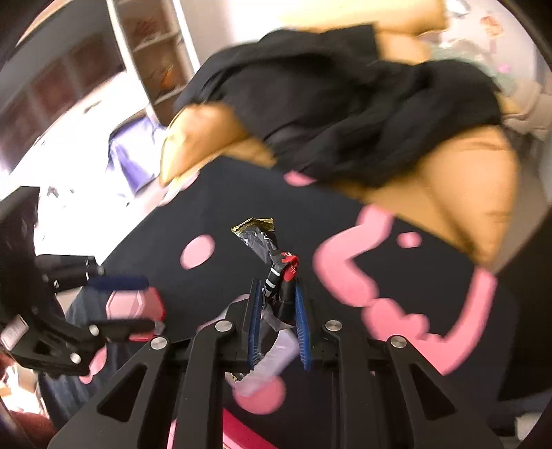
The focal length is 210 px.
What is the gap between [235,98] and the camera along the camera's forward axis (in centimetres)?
34.4

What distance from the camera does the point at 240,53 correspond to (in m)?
0.32

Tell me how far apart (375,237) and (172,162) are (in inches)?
17.16

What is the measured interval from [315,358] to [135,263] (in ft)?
0.90

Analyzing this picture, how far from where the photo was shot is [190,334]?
0.18 meters

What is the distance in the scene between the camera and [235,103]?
35.3cm

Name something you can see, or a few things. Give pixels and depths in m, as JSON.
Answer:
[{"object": "purple bag", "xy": [134, 155], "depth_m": 1.257}]

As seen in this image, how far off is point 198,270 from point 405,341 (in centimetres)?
21.5

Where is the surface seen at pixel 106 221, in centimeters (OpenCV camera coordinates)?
(-135.6, -8.3, 130.2)

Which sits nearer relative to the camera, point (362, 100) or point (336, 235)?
point (336, 235)

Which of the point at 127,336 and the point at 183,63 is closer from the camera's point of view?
the point at 127,336

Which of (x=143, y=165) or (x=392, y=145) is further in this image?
(x=143, y=165)

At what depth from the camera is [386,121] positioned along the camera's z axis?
297mm

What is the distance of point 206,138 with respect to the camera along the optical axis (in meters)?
0.42

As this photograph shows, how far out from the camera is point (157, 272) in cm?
23.3

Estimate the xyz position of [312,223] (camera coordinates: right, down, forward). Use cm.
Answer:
(4.2, -1.0, 24.2)

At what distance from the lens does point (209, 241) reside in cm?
24.9

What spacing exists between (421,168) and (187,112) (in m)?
0.49
